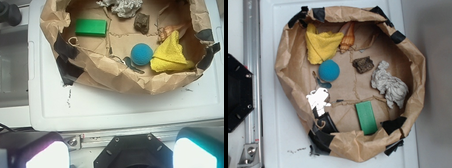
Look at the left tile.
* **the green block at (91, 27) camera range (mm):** 299
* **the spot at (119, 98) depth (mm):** 293
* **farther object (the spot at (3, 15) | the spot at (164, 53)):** spot at (3, 15)
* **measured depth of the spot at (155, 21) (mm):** 305
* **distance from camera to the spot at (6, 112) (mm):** 332
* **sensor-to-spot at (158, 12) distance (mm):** 304
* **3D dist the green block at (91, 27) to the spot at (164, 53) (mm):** 154
